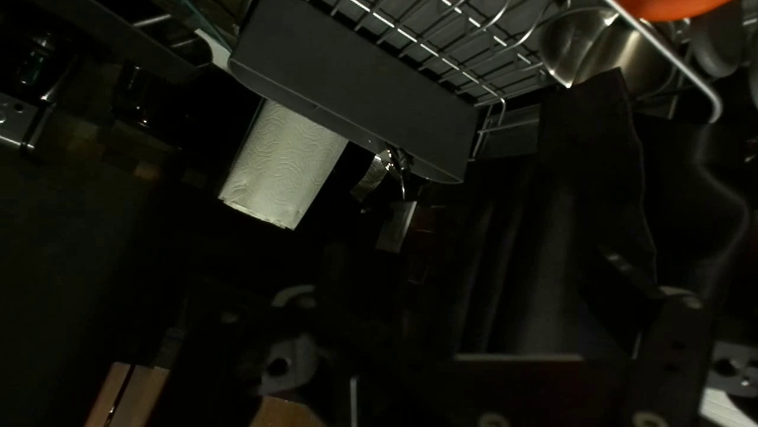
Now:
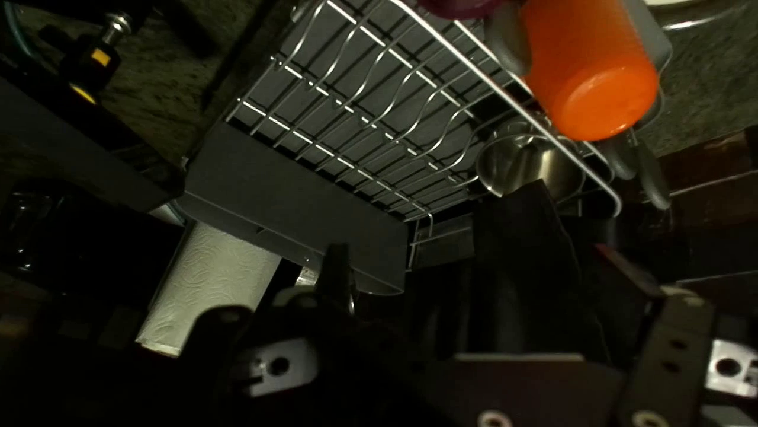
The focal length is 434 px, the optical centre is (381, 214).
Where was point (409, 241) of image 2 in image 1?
[477, 128]
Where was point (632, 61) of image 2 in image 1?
out of view
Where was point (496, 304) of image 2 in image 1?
[550, 208]
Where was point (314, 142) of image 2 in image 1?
[371, 10]
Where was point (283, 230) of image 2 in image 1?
[336, 109]
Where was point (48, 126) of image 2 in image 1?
out of view
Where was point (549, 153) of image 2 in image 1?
[636, 34]
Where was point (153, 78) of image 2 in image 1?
out of view
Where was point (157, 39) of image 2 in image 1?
out of view
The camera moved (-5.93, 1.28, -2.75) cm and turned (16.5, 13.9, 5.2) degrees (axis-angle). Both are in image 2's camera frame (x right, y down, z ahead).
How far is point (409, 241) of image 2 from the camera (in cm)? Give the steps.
Match in image 1: (477, 128)
Lens distortion: small
With the camera's turn undone = (477, 128) rotated by (-16.5, -13.9, -5.2) degrees = (367, 252)
Parallax in x = 367 - 409 = -42 px
Pixels from centre = 367 - 381 = -14 px
Depth = (focal length * move right - pixels from centre * move ahead) / parallax = (434 * (-5.93) - (-14) * (-2.75)) / (-42) = (-2573.62 - 38.5) / (-42) = -2612.12 / (-42) = 62.2 cm
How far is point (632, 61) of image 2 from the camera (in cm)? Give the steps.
Match in image 1: out of view, so can't triangulate
Depth by eye ~ 23.5 cm
